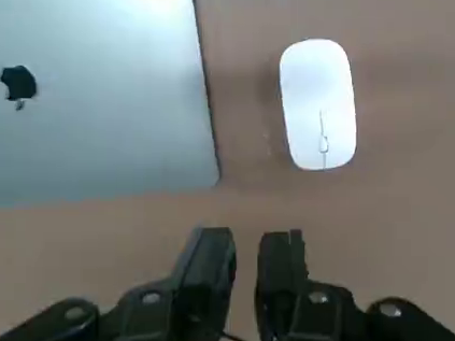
approx. length of the mouse (centimeters) = 11
width of the mouse (centimeters) = 6
the mouse distance to camera (centimeters) = 35
